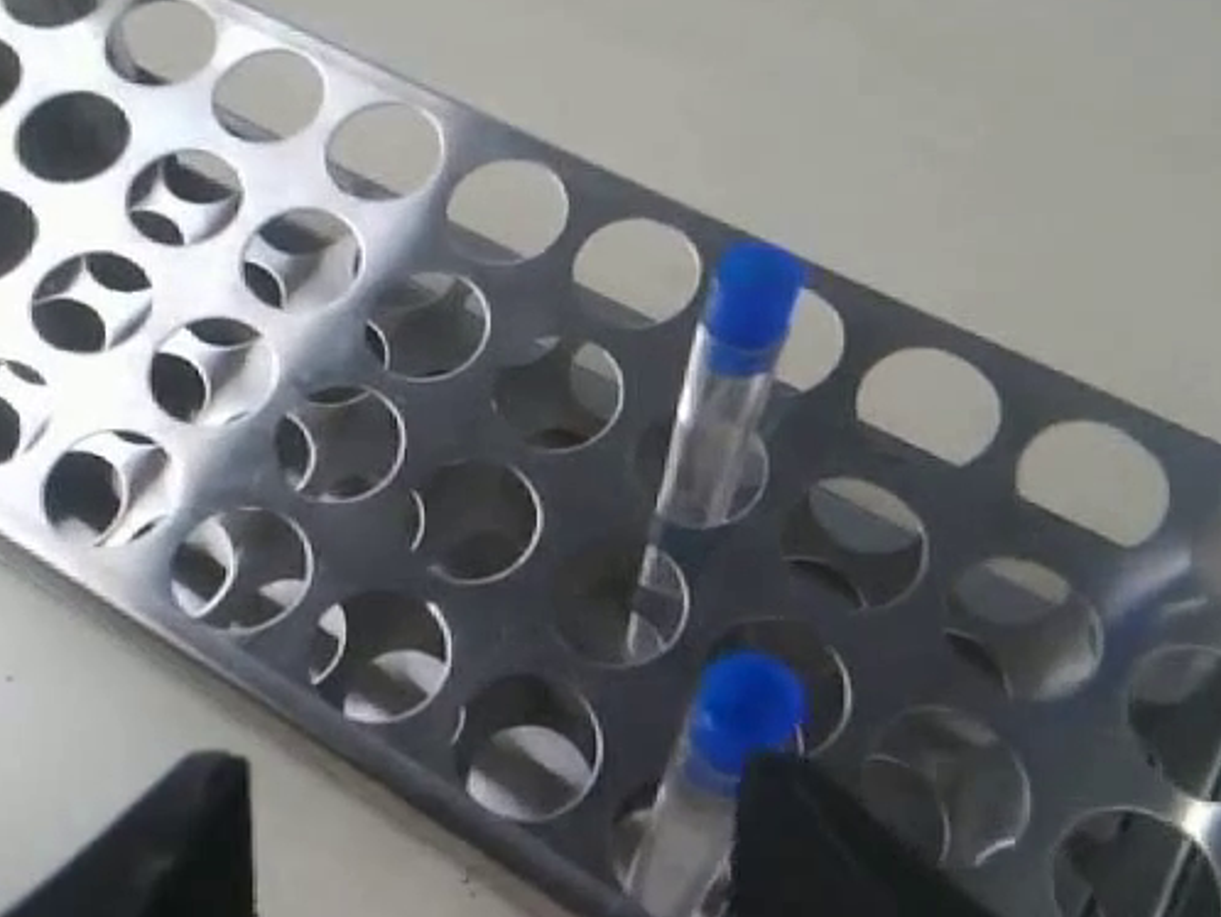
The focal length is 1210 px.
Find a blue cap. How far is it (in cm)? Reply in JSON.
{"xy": [758, 278], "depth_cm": 16.2}
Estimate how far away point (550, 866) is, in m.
0.164
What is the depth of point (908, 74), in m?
0.327
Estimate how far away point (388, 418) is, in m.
0.199
